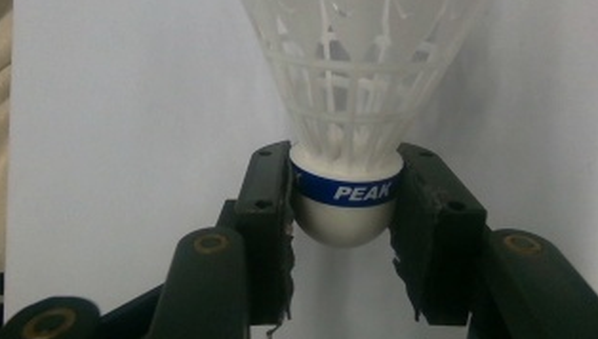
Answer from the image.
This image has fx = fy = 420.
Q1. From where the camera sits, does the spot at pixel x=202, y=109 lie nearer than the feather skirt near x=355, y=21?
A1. no

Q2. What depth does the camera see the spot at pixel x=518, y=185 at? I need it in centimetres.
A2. The camera is 13.4cm from the spot at pixel x=518, y=185.

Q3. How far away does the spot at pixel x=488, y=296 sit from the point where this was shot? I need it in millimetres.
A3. Looks like 67mm.

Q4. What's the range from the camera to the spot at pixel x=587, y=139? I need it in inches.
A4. Around 5.3in.

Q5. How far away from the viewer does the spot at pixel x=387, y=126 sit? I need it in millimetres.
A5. I'd estimate 69mm.

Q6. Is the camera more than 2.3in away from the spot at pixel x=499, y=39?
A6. yes

